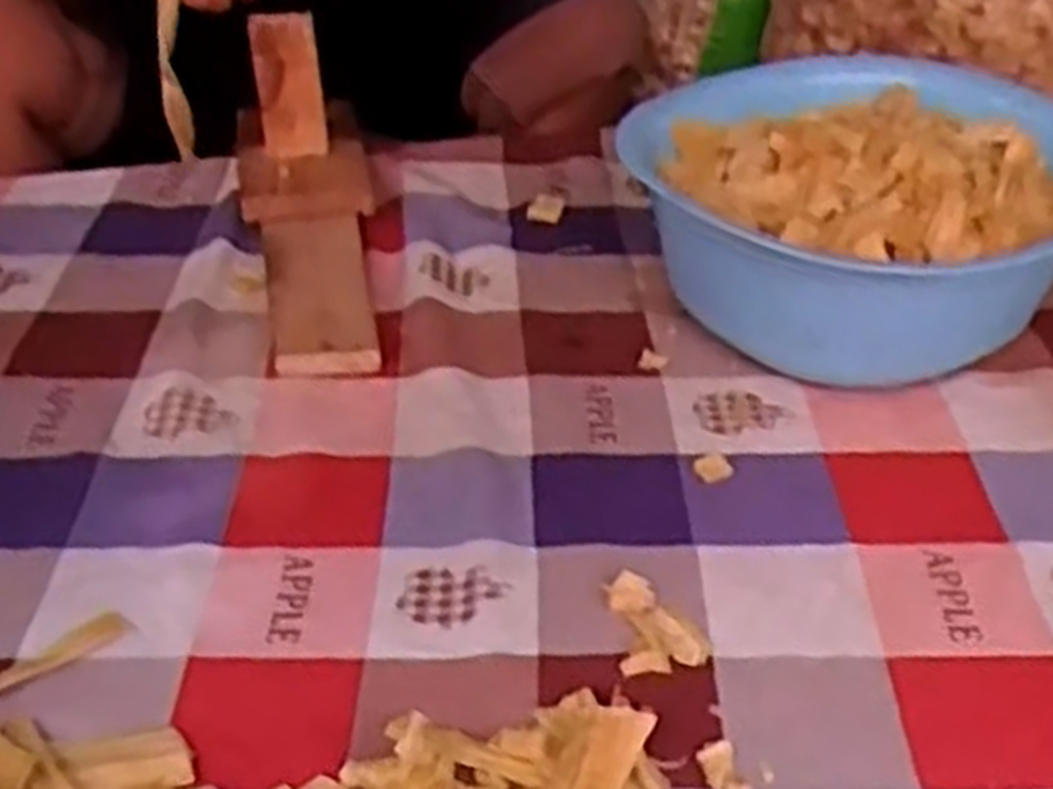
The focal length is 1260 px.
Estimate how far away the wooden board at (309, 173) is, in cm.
79.7
